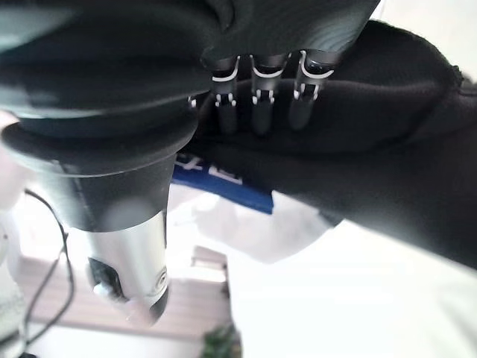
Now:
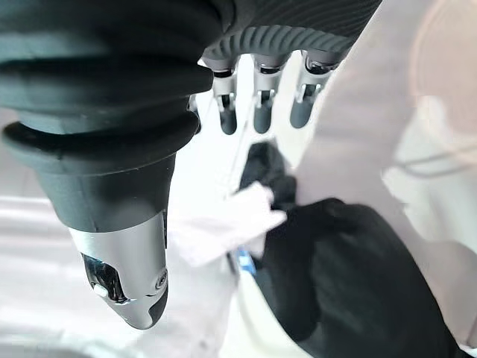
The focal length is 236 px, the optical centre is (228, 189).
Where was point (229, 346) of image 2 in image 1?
[351, 279]
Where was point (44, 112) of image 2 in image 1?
on the gripper
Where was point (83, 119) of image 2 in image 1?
on the gripper
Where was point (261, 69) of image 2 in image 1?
on the gripper
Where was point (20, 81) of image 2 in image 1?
on the gripper
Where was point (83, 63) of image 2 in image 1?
on the gripper
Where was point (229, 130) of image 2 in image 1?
on the gripper
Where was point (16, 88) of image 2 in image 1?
on the gripper
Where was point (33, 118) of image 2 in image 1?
on the gripper
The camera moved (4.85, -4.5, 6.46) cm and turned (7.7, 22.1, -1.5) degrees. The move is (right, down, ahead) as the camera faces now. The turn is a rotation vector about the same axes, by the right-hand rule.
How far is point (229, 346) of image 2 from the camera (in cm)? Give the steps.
In image 1: (351, 279)
Lens distortion: small
Without the rotation = (351, 279) rotated by (-7.7, -22.1, 1.5) degrees = (252, 307)
Disparity in y = 307 − 346 = -39 px
Pixels from centre = 307 − 189 = 118 px
Depth = (focal length × move down − pixels from centre × move ahead) ÷ disparity = (236 × (-4.5) − 118 × 6.46) ÷ (-39) = (-1062 − 762.28) ÷ (-39) = -1824.28 ÷ (-39) = 46.8 cm
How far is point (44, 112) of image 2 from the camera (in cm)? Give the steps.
In image 1: it moves with the camera, so can't triangulate
Depth by eye ≈ 4.6 cm
